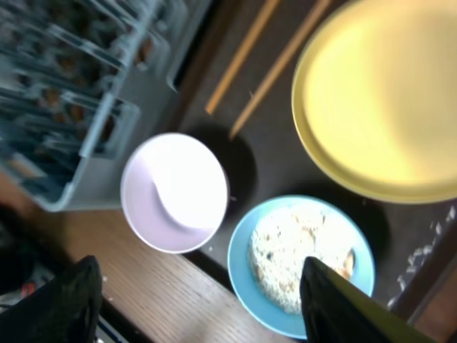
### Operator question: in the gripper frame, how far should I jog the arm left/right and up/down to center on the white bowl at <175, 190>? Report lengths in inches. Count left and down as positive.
[1.0, 3.8]

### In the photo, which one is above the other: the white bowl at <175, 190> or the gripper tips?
the white bowl at <175, 190>

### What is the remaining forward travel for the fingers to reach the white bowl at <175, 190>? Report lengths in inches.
9.5

